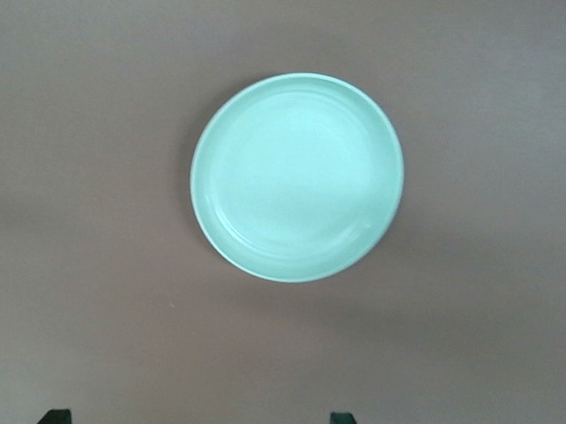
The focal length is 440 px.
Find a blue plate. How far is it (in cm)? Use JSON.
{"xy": [297, 168], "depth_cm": 42.6}
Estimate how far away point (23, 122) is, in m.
0.416
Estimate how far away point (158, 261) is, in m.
0.472
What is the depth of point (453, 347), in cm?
51.1
